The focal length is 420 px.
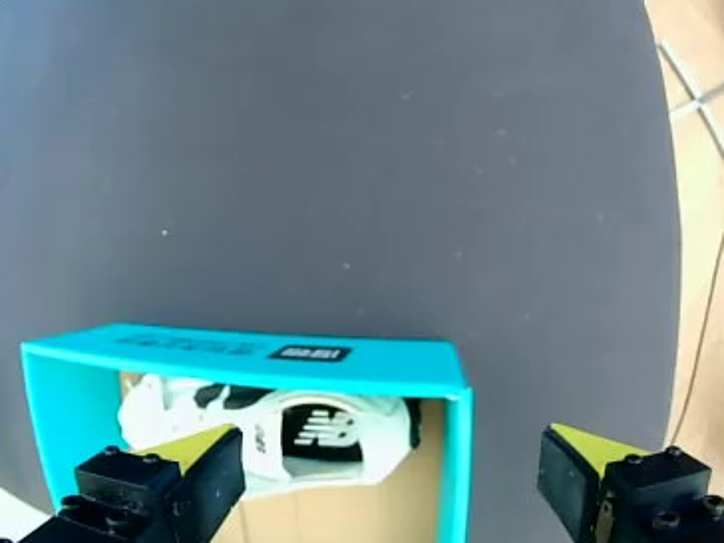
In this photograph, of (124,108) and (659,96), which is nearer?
(659,96)

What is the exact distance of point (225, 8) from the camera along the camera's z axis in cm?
39.6

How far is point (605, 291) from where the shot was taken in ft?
1.118

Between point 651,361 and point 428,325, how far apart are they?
22.7 centimetres

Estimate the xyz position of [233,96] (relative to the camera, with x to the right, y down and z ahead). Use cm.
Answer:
(-13.4, -17.8, 39.3)

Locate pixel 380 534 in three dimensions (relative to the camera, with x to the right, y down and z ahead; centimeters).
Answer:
(1.5, 26.7, 37.0)

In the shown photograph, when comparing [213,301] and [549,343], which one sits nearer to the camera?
[549,343]

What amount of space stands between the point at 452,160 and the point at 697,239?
43.26 inches

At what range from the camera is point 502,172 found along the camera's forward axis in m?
0.354

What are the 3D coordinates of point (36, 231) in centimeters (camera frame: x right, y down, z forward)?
(-44.0, -5.3, 44.1)

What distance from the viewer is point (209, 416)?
307 mm

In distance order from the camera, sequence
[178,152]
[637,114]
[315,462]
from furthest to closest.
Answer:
[178,152] → [637,114] → [315,462]

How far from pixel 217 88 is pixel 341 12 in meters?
0.150

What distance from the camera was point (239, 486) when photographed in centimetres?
10.7

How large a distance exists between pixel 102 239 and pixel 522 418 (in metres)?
0.485

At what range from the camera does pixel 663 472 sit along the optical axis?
60 mm

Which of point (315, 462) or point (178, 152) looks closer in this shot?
point (315, 462)

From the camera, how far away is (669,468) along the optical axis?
0.061 m

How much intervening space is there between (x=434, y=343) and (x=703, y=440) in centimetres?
131.8

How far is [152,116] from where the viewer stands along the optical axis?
0.409 metres

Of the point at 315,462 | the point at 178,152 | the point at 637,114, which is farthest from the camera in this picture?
the point at 178,152

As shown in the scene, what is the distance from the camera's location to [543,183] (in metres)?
0.349

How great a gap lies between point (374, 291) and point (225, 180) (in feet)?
0.599
